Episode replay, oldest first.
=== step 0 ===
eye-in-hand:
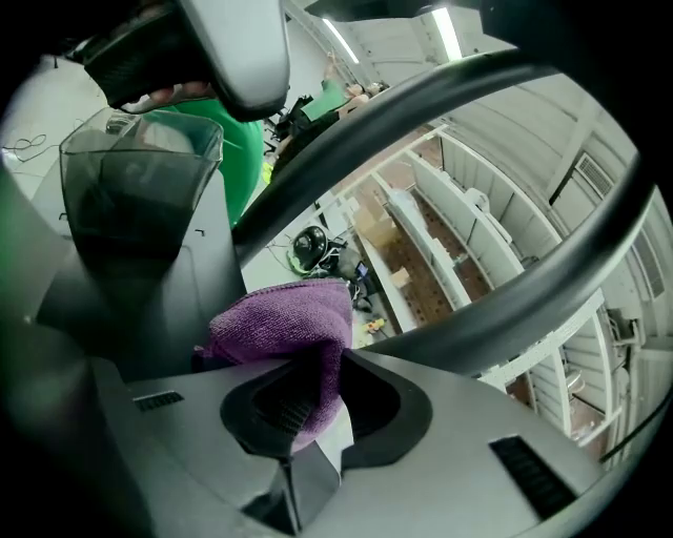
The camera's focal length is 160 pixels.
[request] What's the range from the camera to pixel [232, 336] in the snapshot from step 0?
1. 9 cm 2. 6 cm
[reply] 1. 9 cm
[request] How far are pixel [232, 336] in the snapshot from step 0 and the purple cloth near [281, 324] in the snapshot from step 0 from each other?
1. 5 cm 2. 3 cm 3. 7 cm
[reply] 2. 3 cm
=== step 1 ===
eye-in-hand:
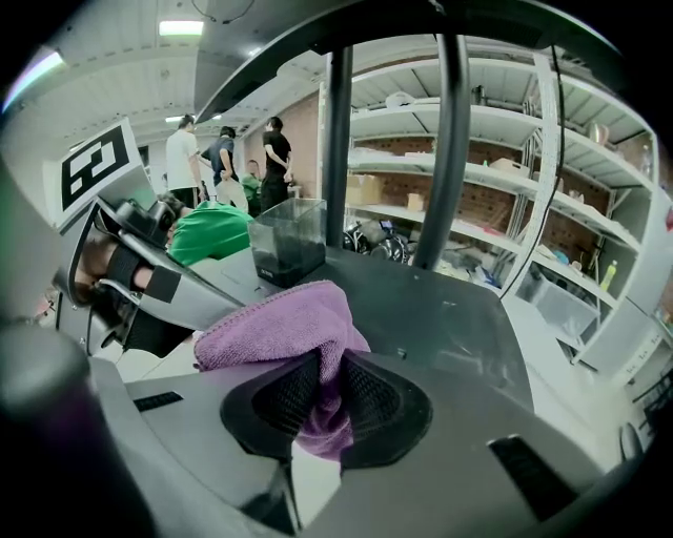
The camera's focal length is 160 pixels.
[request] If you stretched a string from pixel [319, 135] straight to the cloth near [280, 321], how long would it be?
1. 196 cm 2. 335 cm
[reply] 1. 196 cm
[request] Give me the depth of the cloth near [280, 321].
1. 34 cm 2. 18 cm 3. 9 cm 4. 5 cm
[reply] 3. 9 cm
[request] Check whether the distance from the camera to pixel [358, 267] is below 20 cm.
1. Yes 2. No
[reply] 2. No
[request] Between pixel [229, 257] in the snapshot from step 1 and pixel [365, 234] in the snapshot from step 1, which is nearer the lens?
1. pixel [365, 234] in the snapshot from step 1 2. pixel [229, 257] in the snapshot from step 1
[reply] 2. pixel [229, 257] in the snapshot from step 1
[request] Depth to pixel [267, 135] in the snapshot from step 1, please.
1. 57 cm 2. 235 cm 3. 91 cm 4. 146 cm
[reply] 4. 146 cm
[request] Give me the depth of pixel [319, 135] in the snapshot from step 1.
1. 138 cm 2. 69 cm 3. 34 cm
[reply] 1. 138 cm
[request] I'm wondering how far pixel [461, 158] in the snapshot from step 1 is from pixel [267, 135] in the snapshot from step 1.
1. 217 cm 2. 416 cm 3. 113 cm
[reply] 1. 217 cm
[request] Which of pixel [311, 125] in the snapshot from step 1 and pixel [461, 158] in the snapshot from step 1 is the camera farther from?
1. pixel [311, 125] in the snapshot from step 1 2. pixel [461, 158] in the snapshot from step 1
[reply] 1. pixel [311, 125] in the snapshot from step 1
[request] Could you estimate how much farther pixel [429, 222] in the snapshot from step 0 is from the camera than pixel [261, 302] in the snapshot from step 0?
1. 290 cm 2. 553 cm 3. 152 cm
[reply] 3. 152 cm
